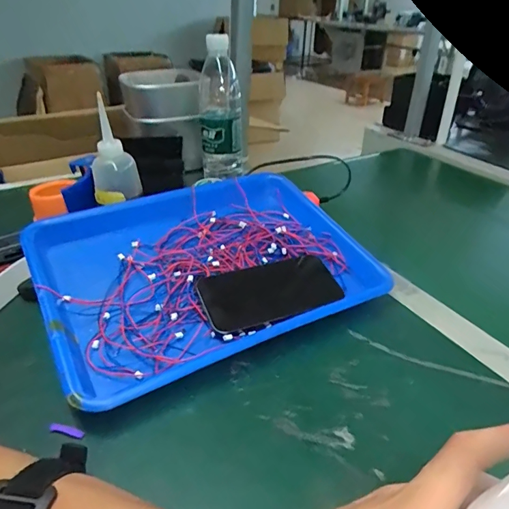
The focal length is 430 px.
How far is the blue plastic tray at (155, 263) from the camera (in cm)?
46.8
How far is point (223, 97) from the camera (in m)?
0.640
